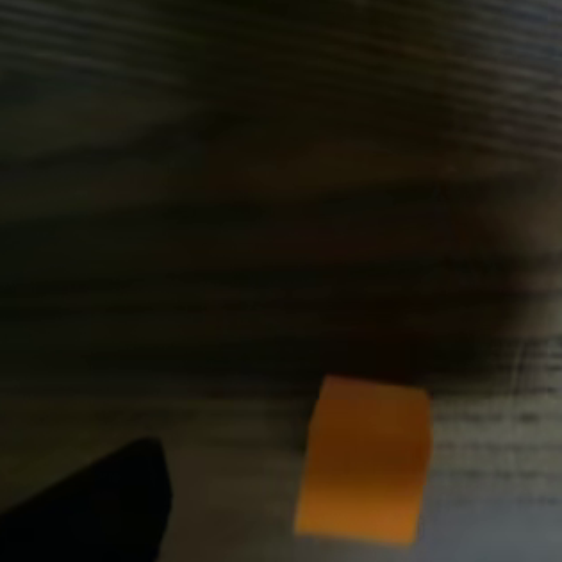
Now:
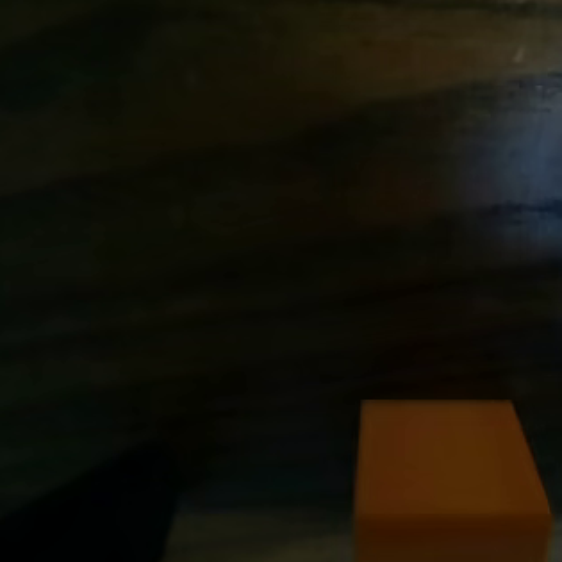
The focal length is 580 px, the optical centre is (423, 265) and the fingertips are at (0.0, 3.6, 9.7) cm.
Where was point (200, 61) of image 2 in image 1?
[257, 149]
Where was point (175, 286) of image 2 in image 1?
[216, 280]
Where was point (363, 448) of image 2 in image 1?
[322, 395]
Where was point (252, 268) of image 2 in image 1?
[266, 275]
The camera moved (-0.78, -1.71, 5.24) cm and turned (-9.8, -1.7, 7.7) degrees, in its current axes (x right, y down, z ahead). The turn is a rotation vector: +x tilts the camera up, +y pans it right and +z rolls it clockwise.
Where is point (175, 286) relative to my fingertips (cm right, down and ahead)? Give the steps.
Match in image 1: (216, 280)
Lens distortion: small
Corrected for the turn = (216, 280) rotated by (9.8, 1.7, -7.7) degrees = (231, 207)
Disparity in y = 207 − 286 = -79 px
Pixels from centre = 207 − 265 = -58 px
Depth = (focal length × move down − pixels from centre × move ahead) ÷ disparity = (580 × (-1.71) − (-58) × 5.24) ÷ (-79) = (-991.8 − (-303.92)) ÷ (-79) = -687.88 ÷ (-79) = 8.7 cm
Right of the camera = (x − centre x) × depth ÷ focal length = (175 − 423) × 8.7 ÷ 580 = -3.7 cm
Down from the camera = (y − centre y) × depth ÷ focal length = (286 − 265) × 8.7 ÷ 580 = 0.3 cm
From the fingertips = (right, down, depth) − fingertips = (-3.7, 0.3, 8.7) − (0.0, 3.6, 9.7) = (-3.7, -3.3, -1.0) cm
If I closed now, would that point be between the fingertips? no
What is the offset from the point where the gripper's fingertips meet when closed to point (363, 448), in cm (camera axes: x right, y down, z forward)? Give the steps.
Match in image 1: (322, 395)
Lens distortion: small
Corrected for the turn = (322, 395) rotated by (9.8, 1.7, -7.7) degrees = (353, 304)
Disparity in y = 304 − 448 = -144 px
Pixels from centre = 304 − 265 = 39 px
Depth = (focal length × move down − pixels from centre × move ahead) ÷ disparity = (580 × (-1.71) − 39 × 5.24) ÷ (-144) = (-991.8 − 204.36) ÷ (-144) = -1196.16 ÷ (-144) = 8.3 cm
Right of the camera = (x − centre x) × depth ÷ focal length = (363 − 423) × 8.3 ÷ 580 = -0.9 cm
Down from the camera = (y − centre y) × depth ÷ focal length = (448 − 265) × 8.3 ÷ 580 = 2.6 cm
From the fingertips = (right, down, depth) − fingertips = (-0.9, 2.6, 8.3) − (0.0, 3.6, 9.7) = (-0.9, -1.0, -1.4) cm
If I closed now, would that point be between the fingertips? maybe
